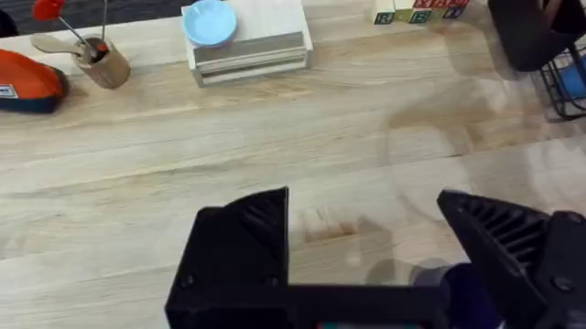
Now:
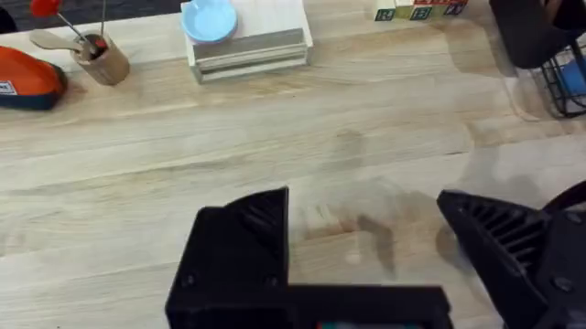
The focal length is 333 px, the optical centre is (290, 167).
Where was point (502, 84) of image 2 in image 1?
[501, 87]
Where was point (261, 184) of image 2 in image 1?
[262, 186]
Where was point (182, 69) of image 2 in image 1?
[183, 73]
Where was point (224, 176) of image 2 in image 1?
[225, 179]
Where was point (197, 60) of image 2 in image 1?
[197, 64]
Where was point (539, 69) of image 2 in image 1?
[538, 72]
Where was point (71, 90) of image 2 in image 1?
[72, 93]
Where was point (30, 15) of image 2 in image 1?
[31, 19]
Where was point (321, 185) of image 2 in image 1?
[322, 188]
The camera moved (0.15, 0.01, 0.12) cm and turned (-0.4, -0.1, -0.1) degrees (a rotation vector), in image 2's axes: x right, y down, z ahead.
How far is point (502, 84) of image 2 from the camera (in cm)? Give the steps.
In image 1: (501, 87)
Lens distortion: small
Without the rotation = (501, 87) rotated by (0.4, 0.1, 0.1) degrees = (502, 85)
Parallax in y = 85 - 84 = 1 px, too small to triangulate
Estimated depth ≈ 54.2 cm
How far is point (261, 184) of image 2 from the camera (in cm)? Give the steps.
In image 1: (262, 186)
Lens distortion: small
Without the rotation = (262, 186) rotated by (0.4, 0.1, 0.1) degrees = (263, 184)
Parallax in x = 263 - 261 = 2 px, too small to triangulate
Estimated depth ≈ 49.1 cm
